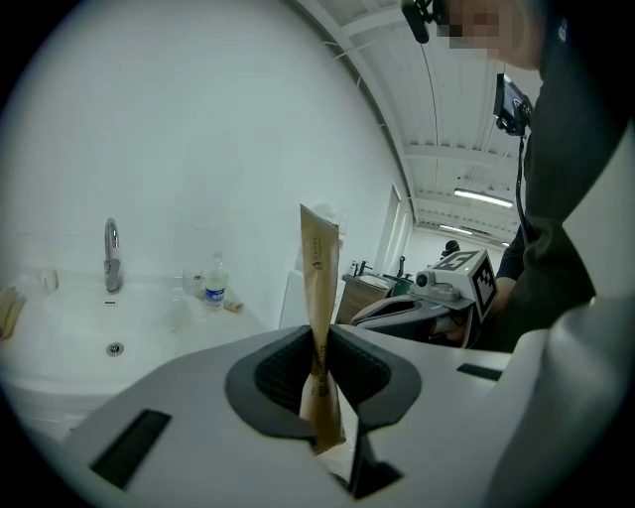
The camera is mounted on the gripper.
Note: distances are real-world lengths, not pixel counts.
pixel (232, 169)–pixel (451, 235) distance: 5.70 m
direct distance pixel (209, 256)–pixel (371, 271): 1.81 m
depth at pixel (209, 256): 0.61 m
